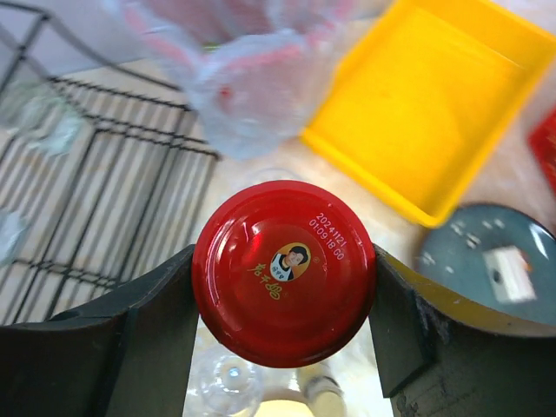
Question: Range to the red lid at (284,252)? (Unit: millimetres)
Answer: 118 mm

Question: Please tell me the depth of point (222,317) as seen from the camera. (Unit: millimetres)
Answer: 115 mm

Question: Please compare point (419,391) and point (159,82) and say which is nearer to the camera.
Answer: point (419,391)

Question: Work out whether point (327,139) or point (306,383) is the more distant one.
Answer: point (327,139)

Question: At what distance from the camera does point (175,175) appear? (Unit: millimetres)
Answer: 509 mm

